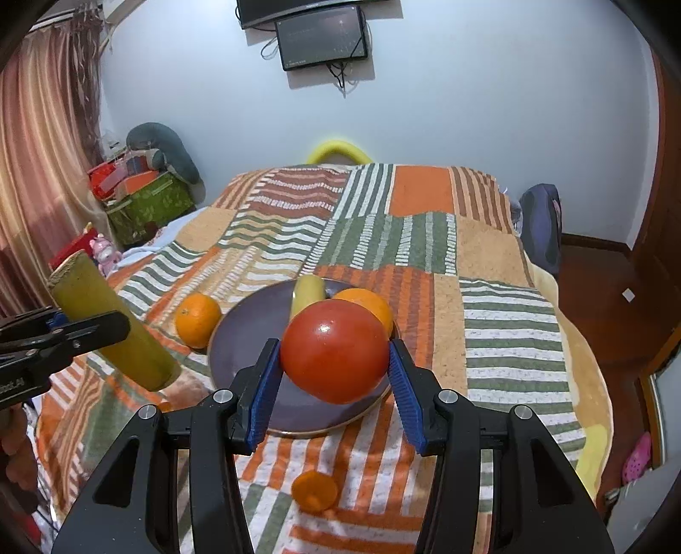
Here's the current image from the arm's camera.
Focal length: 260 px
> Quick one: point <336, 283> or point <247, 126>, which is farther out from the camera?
point <247, 126>
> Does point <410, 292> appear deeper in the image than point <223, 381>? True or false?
true
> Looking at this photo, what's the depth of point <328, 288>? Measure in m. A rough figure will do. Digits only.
0.30
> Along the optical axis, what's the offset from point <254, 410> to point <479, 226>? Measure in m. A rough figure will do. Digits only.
0.30
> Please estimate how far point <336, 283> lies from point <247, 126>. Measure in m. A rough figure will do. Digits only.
1.28
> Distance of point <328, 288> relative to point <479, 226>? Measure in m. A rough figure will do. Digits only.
0.27
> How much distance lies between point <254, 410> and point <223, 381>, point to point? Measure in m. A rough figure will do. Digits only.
0.17
